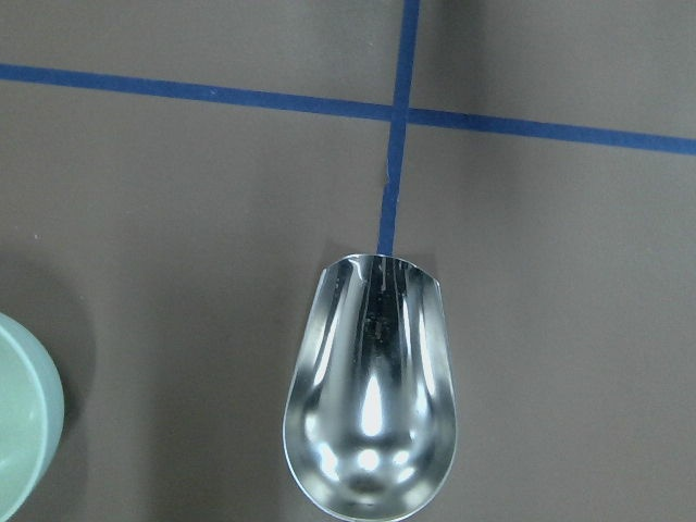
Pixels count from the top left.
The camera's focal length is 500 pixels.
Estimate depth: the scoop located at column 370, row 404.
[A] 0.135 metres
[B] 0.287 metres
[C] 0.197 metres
B
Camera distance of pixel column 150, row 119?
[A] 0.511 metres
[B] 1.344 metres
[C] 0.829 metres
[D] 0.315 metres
D
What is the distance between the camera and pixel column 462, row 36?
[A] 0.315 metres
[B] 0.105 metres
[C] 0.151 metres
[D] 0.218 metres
A
